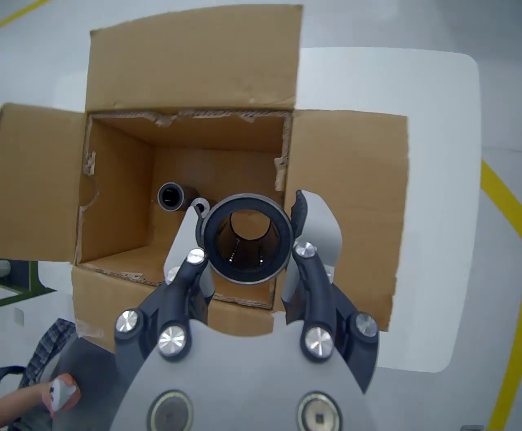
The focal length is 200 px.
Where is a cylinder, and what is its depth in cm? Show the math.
Position in the image: (174, 196)
Opposite edges: (158, 193), (191, 202)
Span in pixels = √((191 - 158)² + (202 - 193)²) = 34 px
True span ≈ 5.8 cm
Depth = focal length × true span / span in pixels = 200 × 5.8 / 34 = 34.1 cm
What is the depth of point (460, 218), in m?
0.310
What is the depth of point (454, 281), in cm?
31.1
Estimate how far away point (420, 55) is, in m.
0.323
